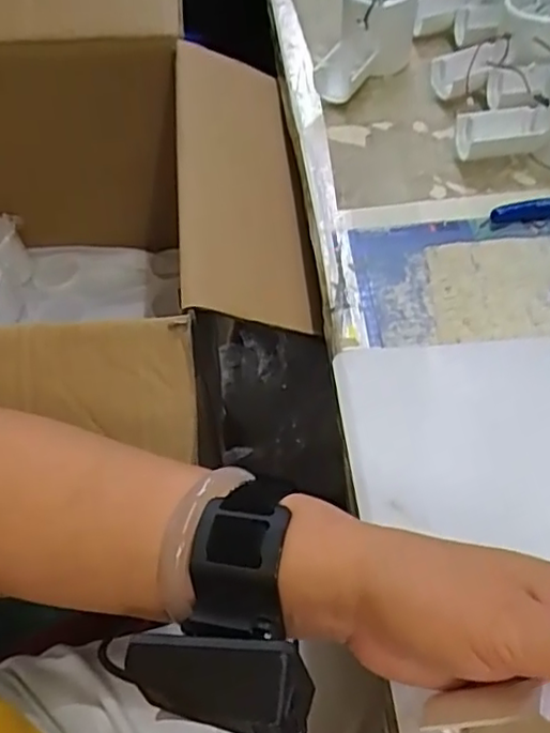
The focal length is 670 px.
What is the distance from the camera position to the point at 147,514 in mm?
274

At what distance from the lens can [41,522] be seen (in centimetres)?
27.8

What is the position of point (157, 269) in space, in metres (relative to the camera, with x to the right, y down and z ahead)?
(-0.127, -0.104, 0.752)

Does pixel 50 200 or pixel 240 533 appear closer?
pixel 240 533

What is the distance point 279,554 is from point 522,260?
0.951 ft

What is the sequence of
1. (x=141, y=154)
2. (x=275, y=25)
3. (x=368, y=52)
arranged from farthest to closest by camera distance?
(x=141, y=154)
(x=275, y=25)
(x=368, y=52)

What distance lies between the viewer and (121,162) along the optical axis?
2.726ft

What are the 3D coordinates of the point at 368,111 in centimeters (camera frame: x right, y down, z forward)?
(7.4, -19.8, 55.3)

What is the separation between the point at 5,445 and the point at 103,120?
530 millimetres

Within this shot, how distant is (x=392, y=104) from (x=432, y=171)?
9.7 cm

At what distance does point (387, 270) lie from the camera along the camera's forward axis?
0.436m

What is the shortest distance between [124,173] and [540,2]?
19.65 inches

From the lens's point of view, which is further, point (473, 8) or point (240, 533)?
point (473, 8)

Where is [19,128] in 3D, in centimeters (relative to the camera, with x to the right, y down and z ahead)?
(-26.6, -24.5, 74.0)

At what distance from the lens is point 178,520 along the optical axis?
27.2cm

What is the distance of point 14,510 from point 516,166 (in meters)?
0.413

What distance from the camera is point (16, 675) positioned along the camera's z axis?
1.412 feet

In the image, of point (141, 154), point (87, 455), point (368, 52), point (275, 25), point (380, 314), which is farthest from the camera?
point (141, 154)

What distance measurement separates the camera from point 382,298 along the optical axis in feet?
1.385

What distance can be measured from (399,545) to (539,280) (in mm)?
253

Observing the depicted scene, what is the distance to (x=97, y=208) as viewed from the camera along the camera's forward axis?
0.927m

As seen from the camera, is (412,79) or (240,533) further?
(412,79)

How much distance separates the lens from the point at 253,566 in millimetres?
247
